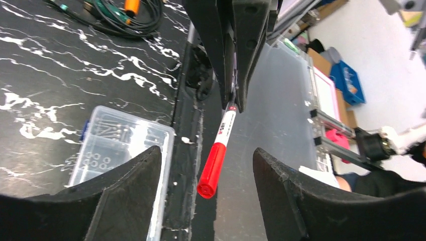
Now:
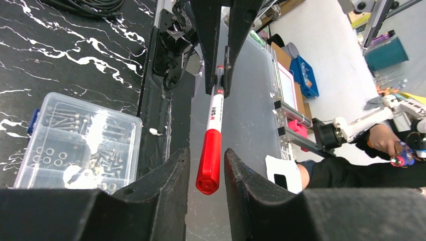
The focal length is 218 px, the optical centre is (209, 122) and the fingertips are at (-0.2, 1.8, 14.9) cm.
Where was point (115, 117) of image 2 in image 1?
[150, 127]
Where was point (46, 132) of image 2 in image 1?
[94, 140]
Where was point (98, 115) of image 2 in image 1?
[135, 125]
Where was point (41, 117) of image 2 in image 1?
[91, 127]
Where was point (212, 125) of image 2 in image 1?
[218, 139]
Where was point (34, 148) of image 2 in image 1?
[84, 153]
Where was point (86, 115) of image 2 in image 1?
[126, 125]
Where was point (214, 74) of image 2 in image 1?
[228, 92]
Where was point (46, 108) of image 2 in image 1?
[95, 119]
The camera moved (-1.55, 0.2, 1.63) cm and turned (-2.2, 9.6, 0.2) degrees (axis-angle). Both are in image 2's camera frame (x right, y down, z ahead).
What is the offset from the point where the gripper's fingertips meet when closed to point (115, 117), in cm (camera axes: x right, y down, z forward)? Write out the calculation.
In image 1: (150, 127)
Lens distortion: small
Corrected for the turn = (150, 127) rotated by (2.2, -9.6, -0.2) degrees = (109, 119)
Disparity in x = 109 − 115 = -6 px, too small to triangulate
Depth by eye ≈ 32.9 cm
Right of the camera = (x − centre x) × depth ÷ focal length = (115 − 209) × 32.9 ÷ 218 = -14.2 cm
Down from the camera = (y − centre y) × depth ÷ focal length = (117 − 122) × 32.9 ÷ 218 = -0.8 cm
From the fingertips = (right, down, depth) − fingertips = (-14.2, -0.8, 32.9) − (-0.2, 1.8, 14.9) = (-14.0, -2.6, 18.0) cm
Between the fingers? no
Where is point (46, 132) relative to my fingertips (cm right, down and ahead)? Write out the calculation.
In image 1: (94, 140)
Lens distortion: small
Corrected for the turn = (94, 140) rotated by (2.2, -9.6, -0.2) degrees = (43, 134)
Disparity in x = 43 − 46 = -3 px, too small to triangulate
Depth by eye ≈ 26.4 cm
Right of the camera ≈ -20.0 cm
Down from the camera ≈ 1.2 cm
From the fingertips = (right, down, depth) − fingertips = (-20.0, 1.2, 26.4) − (-0.2, 1.8, 14.9) = (-19.8, -0.6, 11.5) cm
Between the fingers? no
